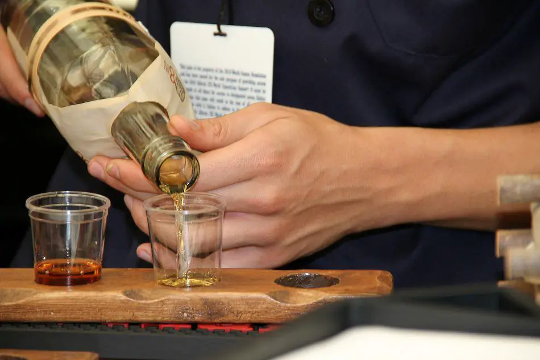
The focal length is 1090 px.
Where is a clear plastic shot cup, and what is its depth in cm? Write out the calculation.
Position in the image: (186, 238)
Opposite edges: (183, 193), (190, 286)
Size in the image = √((190 - 183)² + (286 - 193)²) = 93 px
Actual size ≈ 5.6 cm
Depth = focal length × actual size / size in the image = 1090 × 5.6 / 93 = 65.6 cm
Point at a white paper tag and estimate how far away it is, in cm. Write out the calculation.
Position in the image: (223, 66)
Opposite edges: (170, 46), (271, 83)
Size in the image = √((271 - 170)² + (83 - 46)²) = 108 px
Actual size ≈ 8.0 cm
Depth = focal length × actual size / size in the image = 1090 × 8.0 / 108 = 80.7 cm
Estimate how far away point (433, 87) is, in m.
0.788
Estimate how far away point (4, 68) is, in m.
0.817
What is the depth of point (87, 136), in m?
0.699
